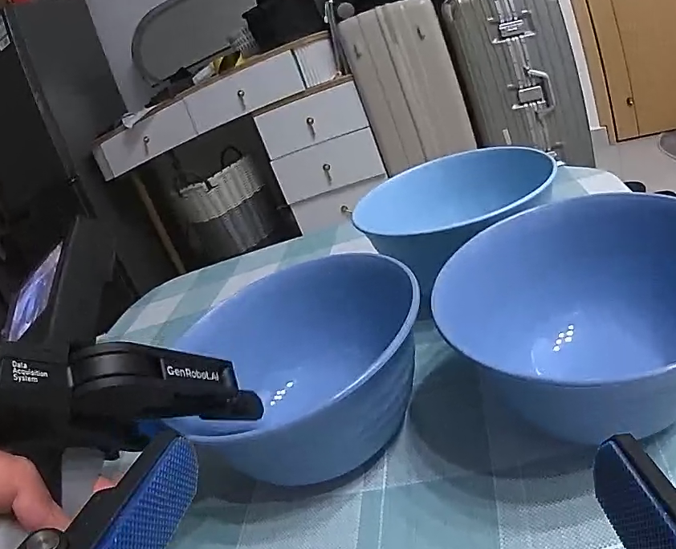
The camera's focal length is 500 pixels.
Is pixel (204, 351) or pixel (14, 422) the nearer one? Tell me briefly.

Closer: pixel (14, 422)

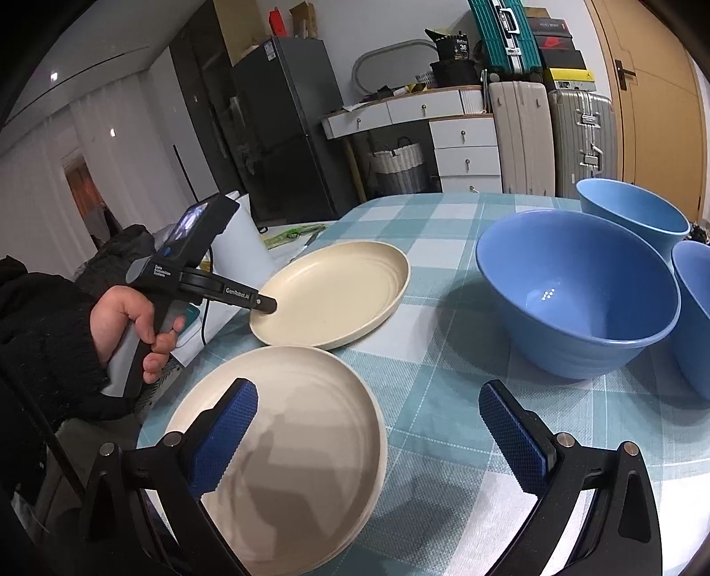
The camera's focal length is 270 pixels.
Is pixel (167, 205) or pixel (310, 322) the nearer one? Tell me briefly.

Closer: pixel (310, 322)

